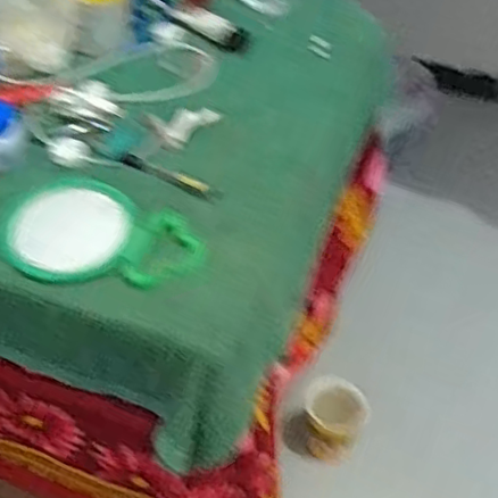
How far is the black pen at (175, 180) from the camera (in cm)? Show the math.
Opposite edges: (124, 155), (217, 197)
Actual size parallel to the image plane ≈ 9.5 cm
Size in the image = √((217 − 124)² + (197 − 155)²) = 102 px
Focal length ≈ 710 px
Distance = focal length × actual size / size in the image = 710 × 9.5 / 102 = 66.1 cm
